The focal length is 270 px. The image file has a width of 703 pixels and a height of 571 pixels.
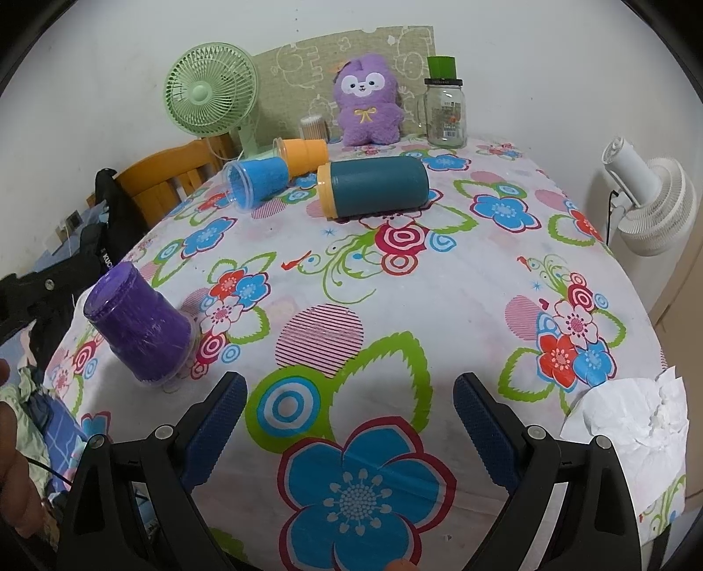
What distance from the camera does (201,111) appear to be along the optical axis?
373mm

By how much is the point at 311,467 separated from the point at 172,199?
3.248ft

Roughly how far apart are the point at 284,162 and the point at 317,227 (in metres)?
0.157

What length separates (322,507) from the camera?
3.96 inches

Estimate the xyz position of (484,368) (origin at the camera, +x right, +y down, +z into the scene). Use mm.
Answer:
(77, 39, 138)

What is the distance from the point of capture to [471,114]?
1.535ft

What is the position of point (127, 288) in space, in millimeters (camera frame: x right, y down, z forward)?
(-142, -7, 130)

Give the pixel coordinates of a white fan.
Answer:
(650, 206)

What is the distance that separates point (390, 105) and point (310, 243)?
40.4 centimetres

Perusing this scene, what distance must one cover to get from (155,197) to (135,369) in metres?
0.940

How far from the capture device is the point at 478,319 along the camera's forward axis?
0.532 feet

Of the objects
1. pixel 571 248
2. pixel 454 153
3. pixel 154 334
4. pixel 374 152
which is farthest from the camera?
pixel 374 152

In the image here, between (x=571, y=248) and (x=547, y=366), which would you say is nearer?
(x=547, y=366)

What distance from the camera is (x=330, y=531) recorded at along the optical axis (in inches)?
3.59

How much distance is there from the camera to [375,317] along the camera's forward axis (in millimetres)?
179

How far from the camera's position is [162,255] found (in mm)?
317

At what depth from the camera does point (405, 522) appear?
9.0 cm

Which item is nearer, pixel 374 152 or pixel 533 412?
pixel 533 412
